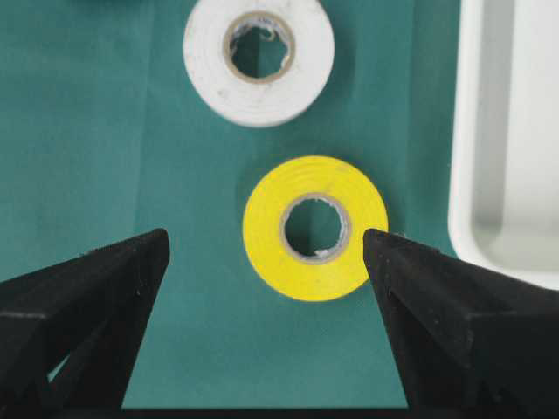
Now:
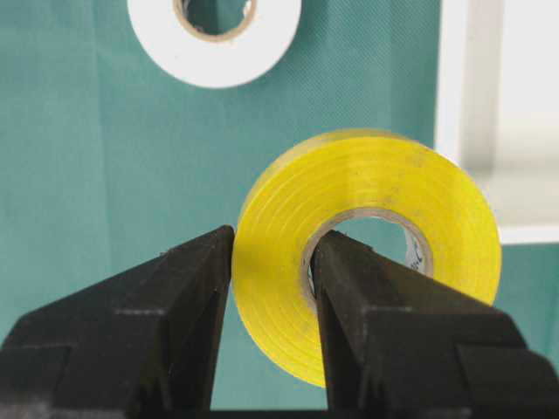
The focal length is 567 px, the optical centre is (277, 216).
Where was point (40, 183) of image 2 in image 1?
[75, 201]
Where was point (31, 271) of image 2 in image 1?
hidden
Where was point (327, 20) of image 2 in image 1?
[354, 78]
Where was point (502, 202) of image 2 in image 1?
[508, 256]
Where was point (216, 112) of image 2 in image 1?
[247, 150]
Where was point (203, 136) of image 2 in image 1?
[233, 171]
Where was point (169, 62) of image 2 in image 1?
[213, 97]
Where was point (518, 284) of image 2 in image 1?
hidden
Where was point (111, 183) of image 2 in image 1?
[141, 207]
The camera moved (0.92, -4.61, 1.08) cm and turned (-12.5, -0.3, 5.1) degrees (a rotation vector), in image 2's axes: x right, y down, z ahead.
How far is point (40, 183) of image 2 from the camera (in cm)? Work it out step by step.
Same point in image 1: (75, 201)
Lens distortion: small
Corrected for the turn = (75, 201) rotated by (12.5, 0.3, -5.1) degrees = (67, 93)
Disparity in y = 93 − 183 = -90 px
Pixels from centre = 93 − 216 = -123 px
Depth = (focal length × move down − pixels from centre × move ahead) ÷ disparity = (567 × (-4.61) − (-123) × 1.08) ÷ (-90) = (-2613.87 − (-132.84)) ÷ (-90) = -2481.03 ÷ (-90) = 27.6 cm
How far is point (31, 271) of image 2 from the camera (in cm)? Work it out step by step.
Same point in image 1: hidden, so can't triangulate
Depth ≈ 29.0 cm
